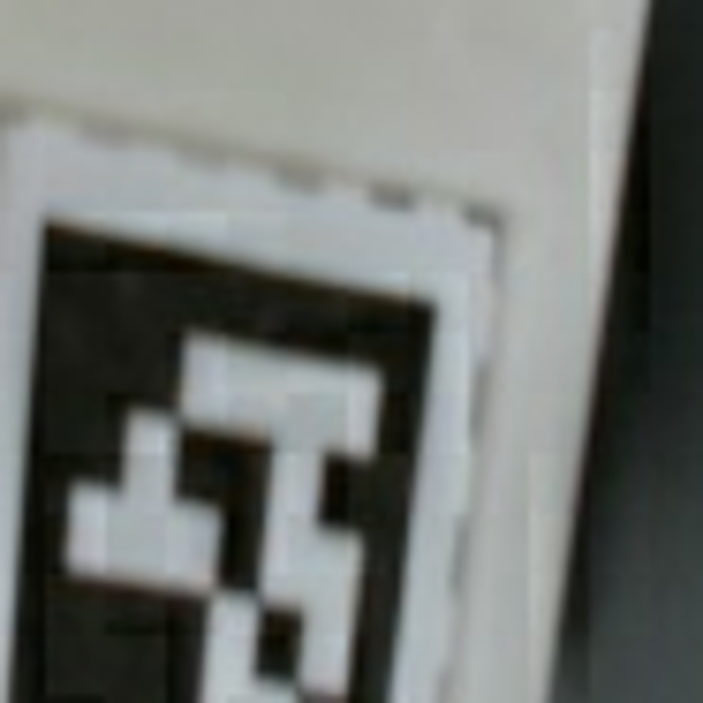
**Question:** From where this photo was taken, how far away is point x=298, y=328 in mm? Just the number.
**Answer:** 59

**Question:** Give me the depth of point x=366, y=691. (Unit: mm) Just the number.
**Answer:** 63

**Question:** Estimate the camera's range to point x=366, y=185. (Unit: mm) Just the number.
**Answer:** 58

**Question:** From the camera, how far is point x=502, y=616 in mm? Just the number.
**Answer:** 64

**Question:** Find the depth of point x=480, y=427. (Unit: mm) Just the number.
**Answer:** 62

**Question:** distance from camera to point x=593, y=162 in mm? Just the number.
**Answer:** 60

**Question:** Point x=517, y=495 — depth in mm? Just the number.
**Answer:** 63

